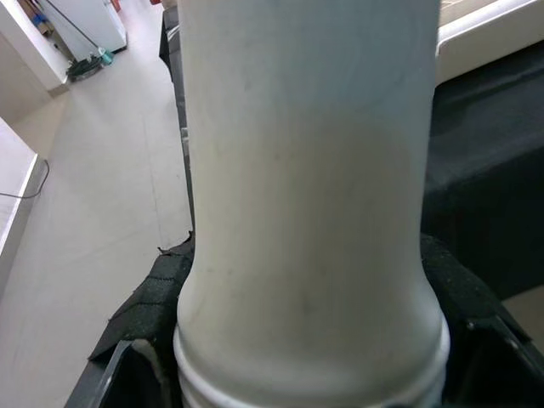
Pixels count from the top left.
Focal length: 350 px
Of the point at 453,87 and the point at 149,311, nearest the camera position is the point at 149,311.
Of the point at 529,136 and the point at 200,273, the one sitting further away is the point at 529,136.
Between the point at 495,114 and the leg @ 305,195, the more distant from the lens is the point at 495,114.
Depth-wise, of the point at 512,187 and the point at 154,278, the nearer is the point at 154,278.
